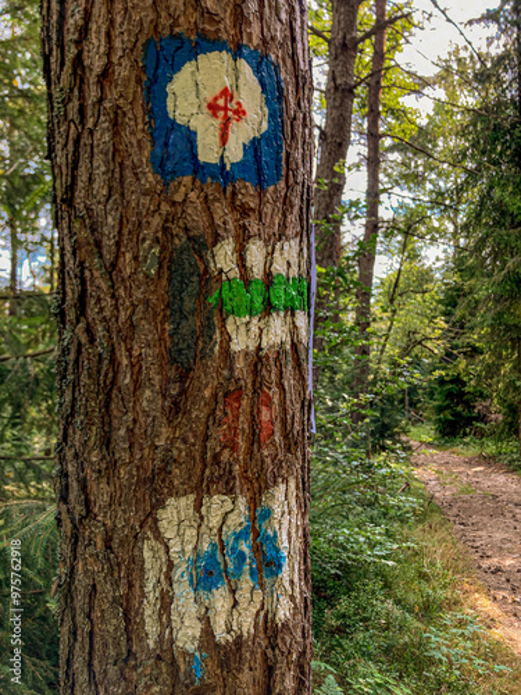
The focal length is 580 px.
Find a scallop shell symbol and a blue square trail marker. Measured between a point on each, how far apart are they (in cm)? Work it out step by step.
Scallop shell symbol: at (218, 106), depth ~ 50.8 cm
Blue square trail marker: at (213, 111), depth ~ 50.7 cm
Offset in the image plane ~ 0.7 cm
Depth offset = 50.8 - 50.7 = 0.1 cm
Total distance = sqrt(offset in the image plane**2 + depth offset**2) = sqrt(0.7**2 + 0.1**2) = 0.7 cm
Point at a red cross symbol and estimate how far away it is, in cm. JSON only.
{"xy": [225, 113], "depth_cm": 51.0}
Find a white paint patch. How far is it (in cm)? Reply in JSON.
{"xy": [234, 566], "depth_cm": 52.5}
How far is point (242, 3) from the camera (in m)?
0.51
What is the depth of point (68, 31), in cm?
51.5
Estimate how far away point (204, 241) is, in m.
0.51
